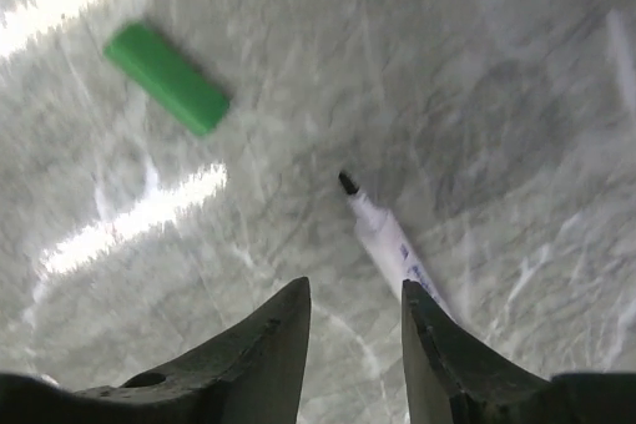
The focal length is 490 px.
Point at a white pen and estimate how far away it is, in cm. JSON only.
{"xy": [379, 232], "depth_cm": 16.1}
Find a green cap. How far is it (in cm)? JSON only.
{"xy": [141, 53], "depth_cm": 11.6}
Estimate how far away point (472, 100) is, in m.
0.143
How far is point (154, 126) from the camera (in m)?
0.134
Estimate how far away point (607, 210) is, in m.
0.172
